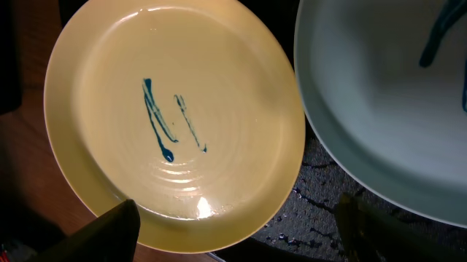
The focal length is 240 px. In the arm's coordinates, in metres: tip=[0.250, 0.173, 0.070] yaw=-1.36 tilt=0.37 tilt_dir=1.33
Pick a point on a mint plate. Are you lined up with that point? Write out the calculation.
Mint plate: at (379, 109)
Going straight down, the gripper lands at: (267, 155)
Error right in the image ≈ 0.062 m
Error up in the image ≈ 0.035 m
Image right, in the arm's axes = (cos(yaw), sin(yaw)) = (cos(-1.36), sin(-1.36)) = (0.209, -0.978)
Image up, in the arm's axes = (-sin(yaw), cos(yaw)) = (0.978, 0.209)
Move = error right · image right + error up · image up = 0.062 · (0.209, -0.978) + 0.035 · (0.978, 0.209) = (0.047, -0.053) m
Goal = tip + move = (0.250, 0.173) + (0.047, -0.053) = (0.297, 0.120) m
Length of the move = √(0.047² + (-0.053)²) = 0.071 m
Lined up (within 0.02 m)? 0.071 ≥ 0.02, so no
